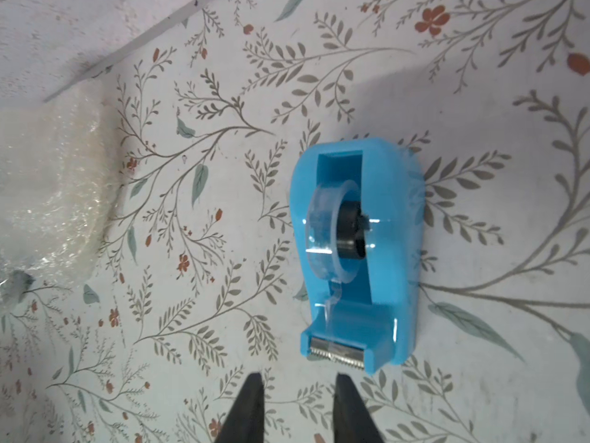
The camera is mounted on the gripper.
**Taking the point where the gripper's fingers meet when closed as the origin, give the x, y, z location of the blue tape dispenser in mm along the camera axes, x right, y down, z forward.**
[26, -62, 43]

